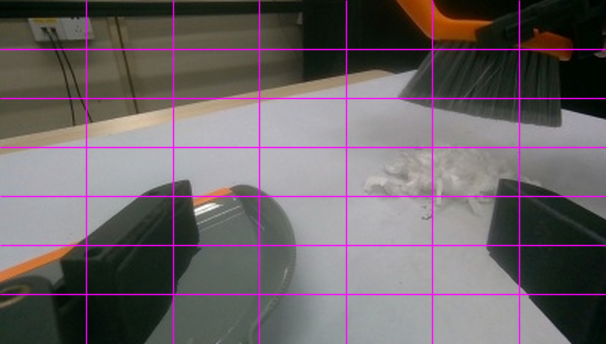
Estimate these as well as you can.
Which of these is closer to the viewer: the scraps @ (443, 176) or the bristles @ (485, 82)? The bristles
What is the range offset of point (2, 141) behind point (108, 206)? 0.124 meters
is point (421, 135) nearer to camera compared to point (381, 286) No
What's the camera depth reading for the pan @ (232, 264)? 0.219 meters
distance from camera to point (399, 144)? 0.387 meters
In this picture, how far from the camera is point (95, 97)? 1.272 meters
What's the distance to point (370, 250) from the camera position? 0.236 meters
